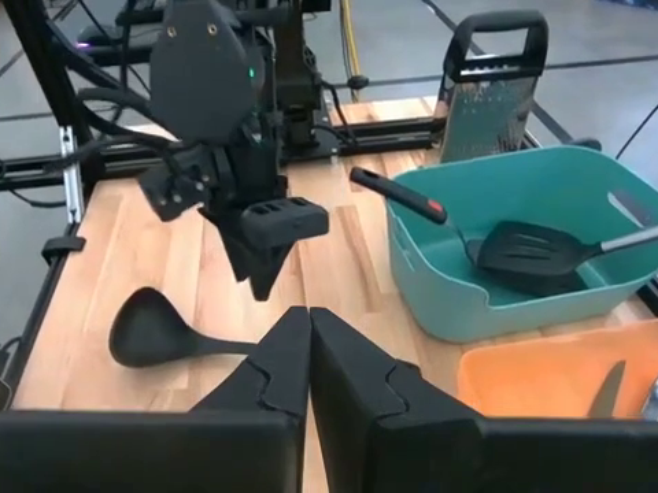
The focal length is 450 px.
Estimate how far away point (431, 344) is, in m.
0.49
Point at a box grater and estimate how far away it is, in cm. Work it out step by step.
Pixel: (490, 81)
Edges: (444, 78), (532, 95)
Size in pixels = sqrt((532 - 444)**2 + (95 - 78)**2) = 90 px
Physical size ~ 11.8 cm
Depth = focal length * physical size / size in pixels = 450 * 11.8 / 90 = 59.0 cm
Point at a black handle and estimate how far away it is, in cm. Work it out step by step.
Pixel: (390, 189)
Edges: (351, 169), (445, 217)
Size in pixels = sqrt((445 - 351)**2 + (217 - 169)**2) = 106 px
Physical size ~ 11.7 cm
Depth = focal length * physical size / size in pixels = 450 * 11.7 / 106 = 49.7 cm
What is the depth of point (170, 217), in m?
0.33
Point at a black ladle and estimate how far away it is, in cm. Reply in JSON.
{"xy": [152, 340], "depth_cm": 48.7}
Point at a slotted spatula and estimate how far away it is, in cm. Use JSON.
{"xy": [527, 248], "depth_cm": 51.3}
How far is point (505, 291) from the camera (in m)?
0.52
